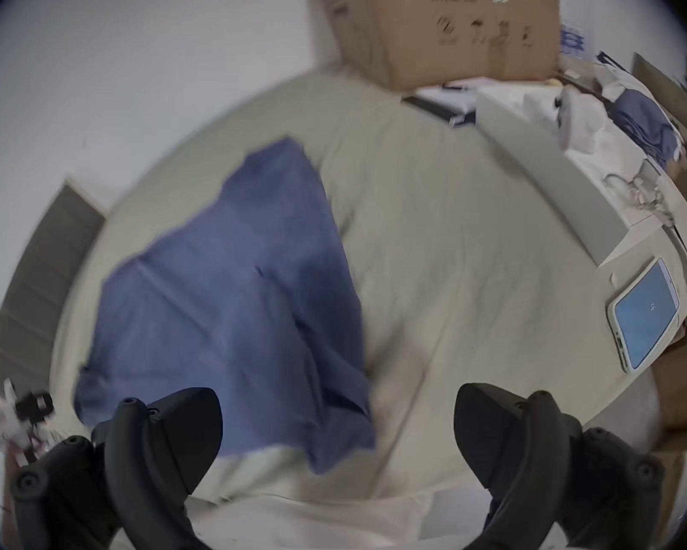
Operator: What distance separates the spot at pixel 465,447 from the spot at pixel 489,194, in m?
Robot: 0.252 meters
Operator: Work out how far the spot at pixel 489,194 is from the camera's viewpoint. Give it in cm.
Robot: 23.0 centimeters
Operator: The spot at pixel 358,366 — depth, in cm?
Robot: 18.5 centimeters
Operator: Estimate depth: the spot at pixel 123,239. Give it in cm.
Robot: 53.6 centimeters
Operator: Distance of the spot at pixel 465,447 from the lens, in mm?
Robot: 69 millimeters
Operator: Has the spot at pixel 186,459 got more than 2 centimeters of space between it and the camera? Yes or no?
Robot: yes
